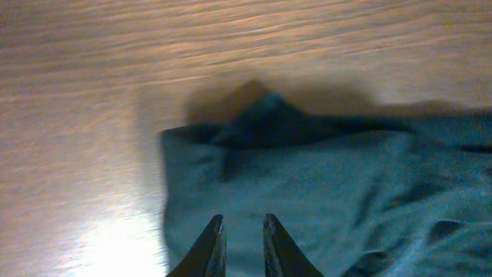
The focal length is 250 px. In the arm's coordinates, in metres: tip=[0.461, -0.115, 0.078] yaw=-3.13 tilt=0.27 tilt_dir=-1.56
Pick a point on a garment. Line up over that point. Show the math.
Garment: at (373, 184)
Going straight down, the gripper lands at: (244, 189)
Gap right in the picture ≈ 0.070 m
Gap up in the picture ≈ 0.002 m
Picture right, in the arm's axes = (cos(yaw), sin(yaw)) = (cos(-3.13), sin(-3.13)) = (-1.000, -0.012)
Picture up, in the arm's axes = (-sin(yaw), cos(yaw)) = (0.012, -1.000)
Move = gap right * picture right + gap up * picture up = 0.070 * (-1.000, -0.012) + 0.002 * (0.012, -1.000) = (-0.070, -0.003) m
New position = tip + move = (0.461, -0.115) + (-0.070, -0.003) = (0.391, -0.118) m
Length of the move = sqrt((-0.070)^2 + (-0.003)^2) = 0.070 m
Lined up before the move (within 0.02 m)? 0.070 >= 0.02, so no
